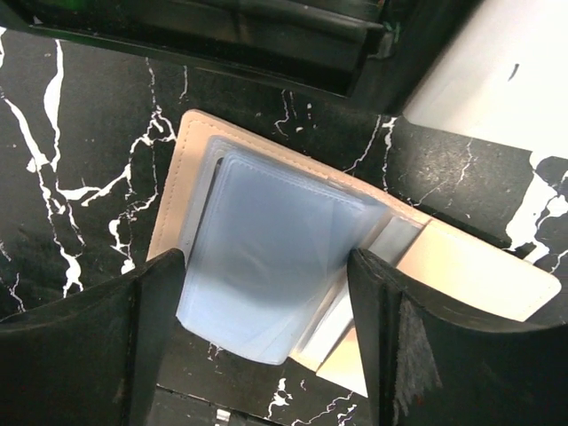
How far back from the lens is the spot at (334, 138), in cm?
13 cm
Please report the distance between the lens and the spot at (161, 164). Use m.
0.15 m
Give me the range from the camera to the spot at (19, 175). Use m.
0.16 m
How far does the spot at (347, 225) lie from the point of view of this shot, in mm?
133 mm
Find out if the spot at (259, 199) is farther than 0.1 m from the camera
Yep
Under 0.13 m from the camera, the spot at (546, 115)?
Yep
